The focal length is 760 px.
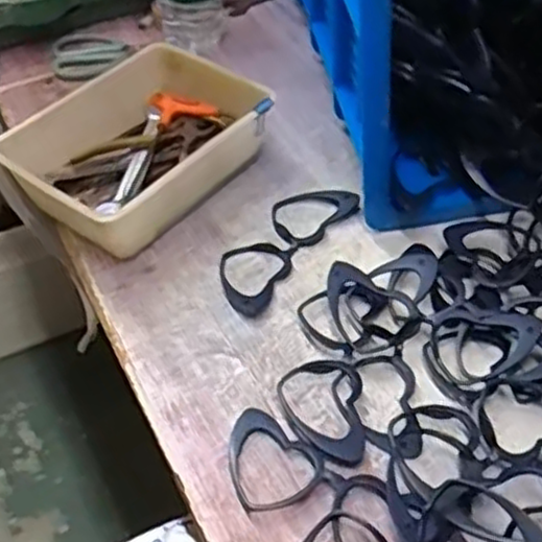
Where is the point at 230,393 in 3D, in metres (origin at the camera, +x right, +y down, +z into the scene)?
(-0.028, 0.084, 0.531)

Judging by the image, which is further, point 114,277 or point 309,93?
point 309,93

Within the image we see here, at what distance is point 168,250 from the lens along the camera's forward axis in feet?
2.08

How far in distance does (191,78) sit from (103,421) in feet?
2.82

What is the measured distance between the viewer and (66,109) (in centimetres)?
66.4

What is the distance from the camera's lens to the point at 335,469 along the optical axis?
479 millimetres

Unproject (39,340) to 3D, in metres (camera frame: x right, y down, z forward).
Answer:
(-0.445, 0.134, 1.484)

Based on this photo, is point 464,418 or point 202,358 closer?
point 464,418

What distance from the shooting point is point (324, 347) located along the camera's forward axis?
0.54m

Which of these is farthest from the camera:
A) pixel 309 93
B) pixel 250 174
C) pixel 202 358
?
pixel 309 93

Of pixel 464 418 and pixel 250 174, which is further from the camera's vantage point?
pixel 250 174

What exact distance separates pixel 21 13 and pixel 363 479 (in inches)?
24.08

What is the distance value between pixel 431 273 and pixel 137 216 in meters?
0.23

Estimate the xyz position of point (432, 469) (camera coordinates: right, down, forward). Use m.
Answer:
(0.102, 0.125, 0.485)

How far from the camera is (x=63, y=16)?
839 millimetres

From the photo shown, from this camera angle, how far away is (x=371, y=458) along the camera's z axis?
1.606ft

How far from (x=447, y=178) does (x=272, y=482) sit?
0.946 feet

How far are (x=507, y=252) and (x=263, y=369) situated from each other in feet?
0.70

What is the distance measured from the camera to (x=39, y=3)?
80.8cm

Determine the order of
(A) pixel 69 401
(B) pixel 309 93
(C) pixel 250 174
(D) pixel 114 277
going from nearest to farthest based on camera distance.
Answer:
1. (D) pixel 114 277
2. (C) pixel 250 174
3. (B) pixel 309 93
4. (A) pixel 69 401

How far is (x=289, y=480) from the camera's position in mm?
485

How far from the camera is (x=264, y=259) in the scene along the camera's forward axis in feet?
2.01

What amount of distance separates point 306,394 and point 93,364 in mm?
996
